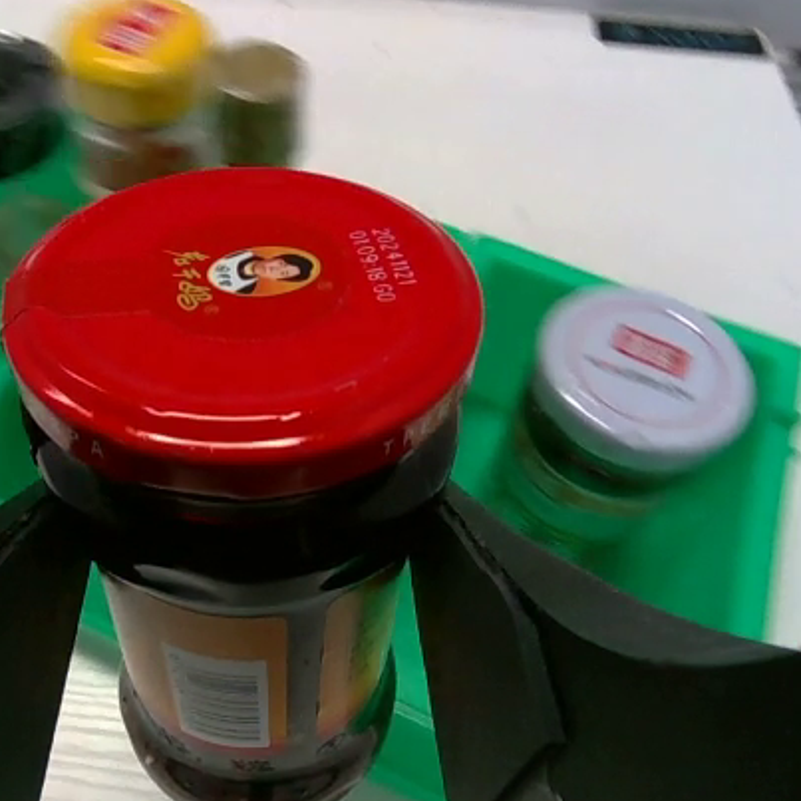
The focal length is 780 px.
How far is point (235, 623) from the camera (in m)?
0.109
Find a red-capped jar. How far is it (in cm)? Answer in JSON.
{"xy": [241, 346], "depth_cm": 9.5}
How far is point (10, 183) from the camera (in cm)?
28.4
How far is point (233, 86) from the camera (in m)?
0.212
